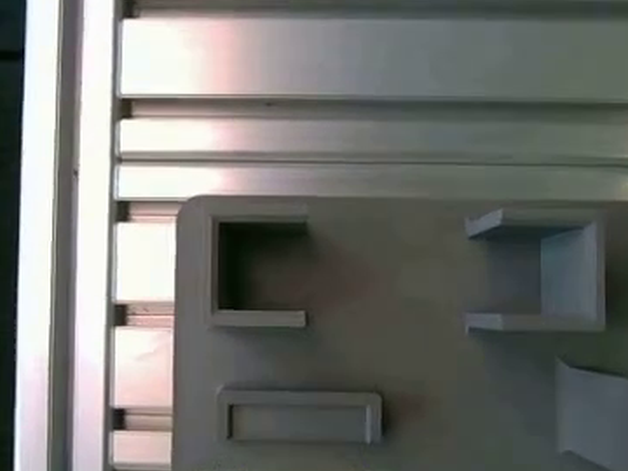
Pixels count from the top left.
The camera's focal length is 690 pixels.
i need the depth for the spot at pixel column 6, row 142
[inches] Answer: 43.2 in.
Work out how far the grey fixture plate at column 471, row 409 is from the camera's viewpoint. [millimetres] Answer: 256 mm.
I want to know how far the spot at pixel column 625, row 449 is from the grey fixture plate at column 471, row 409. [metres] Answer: 0.056 m.
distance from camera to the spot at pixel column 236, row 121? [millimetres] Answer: 269 mm.
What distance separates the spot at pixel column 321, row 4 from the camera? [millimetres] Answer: 276 mm.
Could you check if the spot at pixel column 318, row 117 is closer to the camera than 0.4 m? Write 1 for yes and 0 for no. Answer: 1
